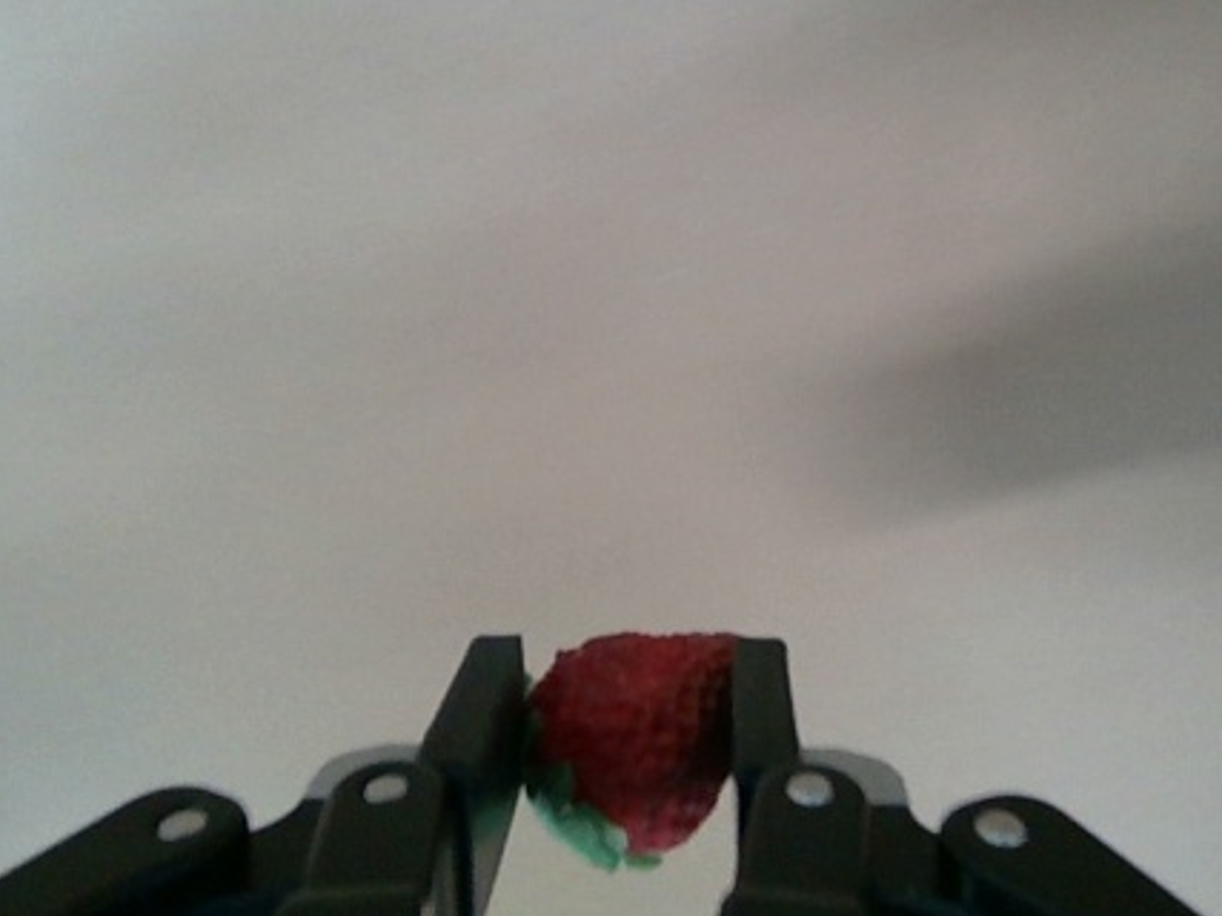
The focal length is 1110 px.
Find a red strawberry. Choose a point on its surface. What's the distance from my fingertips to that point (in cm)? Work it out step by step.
Where the fingertips would meet: at (632, 702), depth ≈ 16.4 cm
Red strawberry: at (631, 708), depth ≈ 14.4 cm
Ahead = object depth − fingertip depth = 14.4 − 16.4 = -2.0 cm
Right of the fingertips ≈ 0.1 cm
Down from the fingertips ≈ -0.6 cm
Straight-line distance = √(ahead² + right² + down²) = √((-2.0)² + 0.1² + (-0.6)²) = 2.1 cm
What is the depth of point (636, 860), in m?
0.148
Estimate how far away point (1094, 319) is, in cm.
22.5
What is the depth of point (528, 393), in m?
0.267
